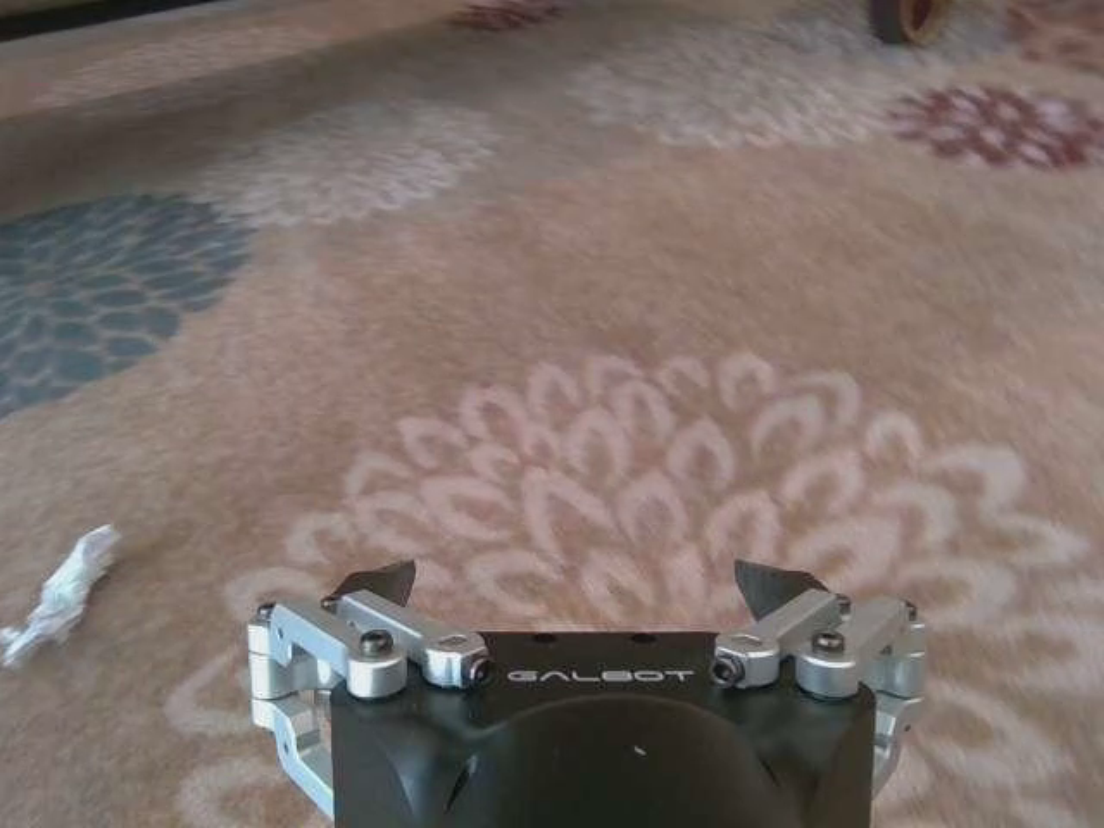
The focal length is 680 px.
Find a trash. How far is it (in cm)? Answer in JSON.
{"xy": [61, 592], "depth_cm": 34.3}
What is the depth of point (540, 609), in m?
0.330
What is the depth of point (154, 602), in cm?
35.2
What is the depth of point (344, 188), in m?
0.692
